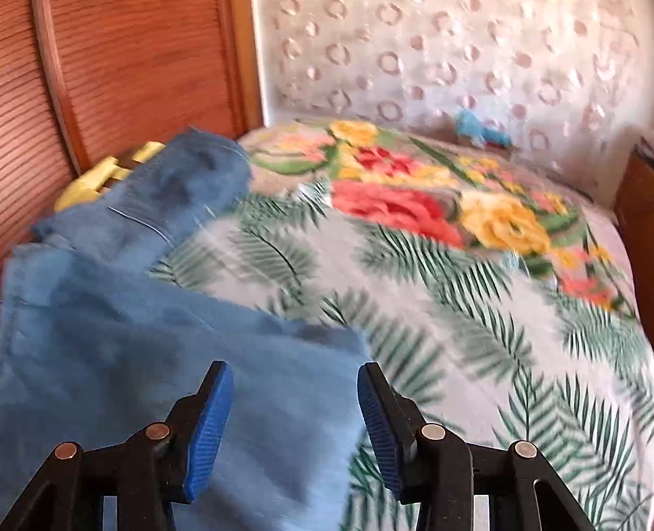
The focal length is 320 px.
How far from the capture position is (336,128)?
130.9 cm

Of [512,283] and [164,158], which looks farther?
[164,158]

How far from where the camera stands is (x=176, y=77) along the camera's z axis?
0.850 m

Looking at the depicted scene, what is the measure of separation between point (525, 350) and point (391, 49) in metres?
1.778

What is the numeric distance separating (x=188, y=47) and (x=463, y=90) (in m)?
1.373

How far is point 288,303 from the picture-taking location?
1.036ft

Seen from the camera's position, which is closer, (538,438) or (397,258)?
(538,438)

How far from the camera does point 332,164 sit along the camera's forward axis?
1.057 metres

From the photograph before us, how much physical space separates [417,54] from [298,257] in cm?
168.5

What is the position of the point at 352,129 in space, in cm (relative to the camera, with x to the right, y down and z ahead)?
(11.5, -57.8, 132.1)

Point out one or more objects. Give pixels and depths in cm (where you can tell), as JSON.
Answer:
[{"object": "jeans", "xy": [151, 377]}, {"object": "bed", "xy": [481, 298], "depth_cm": 32.1}]

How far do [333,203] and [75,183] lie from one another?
66.2 cm

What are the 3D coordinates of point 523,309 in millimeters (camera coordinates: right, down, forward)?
(213, 42, 311)

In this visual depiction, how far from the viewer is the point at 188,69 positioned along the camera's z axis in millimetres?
882

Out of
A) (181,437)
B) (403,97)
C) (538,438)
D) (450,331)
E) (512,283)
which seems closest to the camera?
(181,437)

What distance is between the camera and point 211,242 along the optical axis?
15.11 inches

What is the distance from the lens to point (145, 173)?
433mm

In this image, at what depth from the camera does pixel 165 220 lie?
0.369 m
